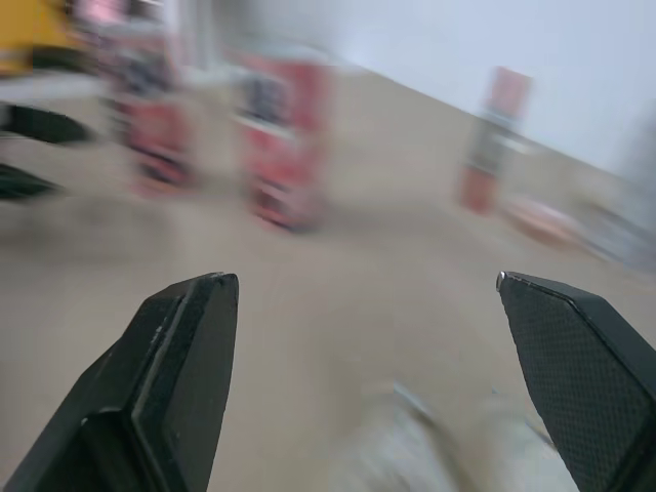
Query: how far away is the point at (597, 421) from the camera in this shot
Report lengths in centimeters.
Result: 6.6 cm
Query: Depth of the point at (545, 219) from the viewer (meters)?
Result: 0.404 m
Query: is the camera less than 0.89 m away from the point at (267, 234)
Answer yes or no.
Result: yes
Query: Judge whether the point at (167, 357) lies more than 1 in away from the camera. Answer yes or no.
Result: yes
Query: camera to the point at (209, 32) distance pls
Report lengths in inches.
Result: 33.7 in
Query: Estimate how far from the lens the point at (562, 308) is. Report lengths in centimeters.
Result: 7.6 cm
